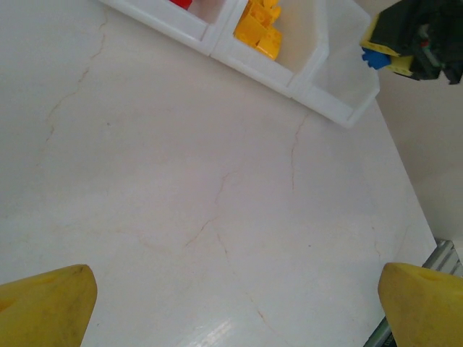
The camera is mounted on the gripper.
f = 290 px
Is pulling the yellow lego at pixel [255, 30] to the right in the photo a way to move it away from the blue lego at pixel [377, 59]?
=> No.
If the next step is grabbing the blue lego at pixel [377, 59], which way, left or right in the camera image, should the gripper head?
=> Right.
